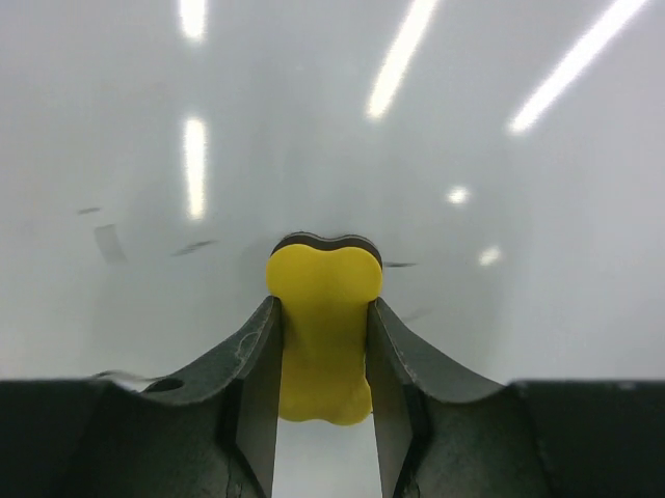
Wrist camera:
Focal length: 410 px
I'd like the distance from the camera to the eraser located at <324, 272>. (in centimetres)

Approx. 13.4 centimeters

Which sits further from the lens, point <433, 469> or point <393, 183>?

Point <393, 183>

Tell me whether point <432, 371> is closer to the camera than point <362, 193>. Answer yes or no.

Yes

Let me know whether point <367, 336> is farther from the camera than 6 centimeters. Answer yes or no.

Yes

